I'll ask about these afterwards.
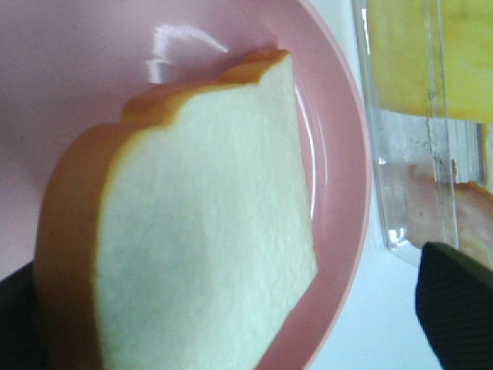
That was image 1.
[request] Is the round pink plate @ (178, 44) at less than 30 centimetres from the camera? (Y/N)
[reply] Y
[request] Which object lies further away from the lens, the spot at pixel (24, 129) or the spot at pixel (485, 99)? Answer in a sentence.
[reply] I think the spot at pixel (485, 99).
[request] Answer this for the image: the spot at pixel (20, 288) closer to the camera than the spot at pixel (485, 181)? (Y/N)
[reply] Y
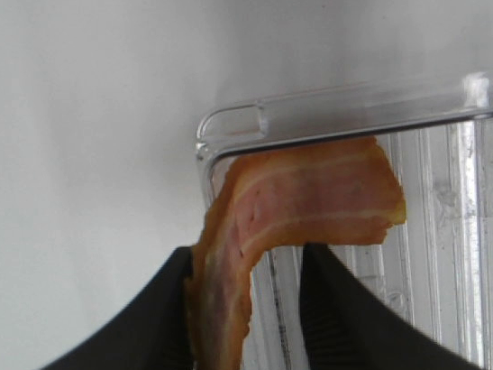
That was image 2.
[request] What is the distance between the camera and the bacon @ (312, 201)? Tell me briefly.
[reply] Somewhere near 17.6 centimetres.
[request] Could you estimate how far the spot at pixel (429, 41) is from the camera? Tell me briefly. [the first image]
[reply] About 19.6 centimetres from the camera.
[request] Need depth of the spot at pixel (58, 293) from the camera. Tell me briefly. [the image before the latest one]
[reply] About 8.9 centimetres from the camera.
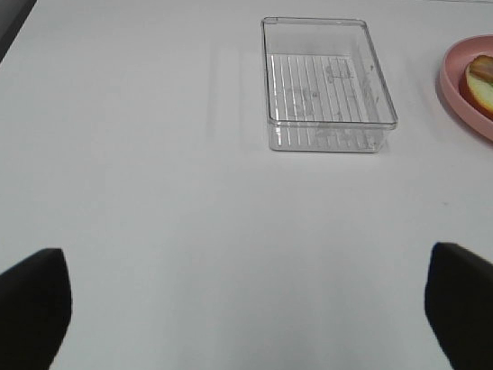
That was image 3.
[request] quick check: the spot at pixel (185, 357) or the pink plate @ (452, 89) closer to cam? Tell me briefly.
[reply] The spot at pixel (185, 357), by the look of it.
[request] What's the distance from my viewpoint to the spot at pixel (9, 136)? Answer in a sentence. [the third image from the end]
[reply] The spot at pixel (9, 136) sits about 15.3 centimetres away.
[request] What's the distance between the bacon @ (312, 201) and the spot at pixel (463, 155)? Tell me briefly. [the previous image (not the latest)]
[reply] 6.5 centimetres
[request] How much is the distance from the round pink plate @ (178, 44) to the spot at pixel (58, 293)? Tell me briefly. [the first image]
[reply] Roughly 11.8 centimetres.
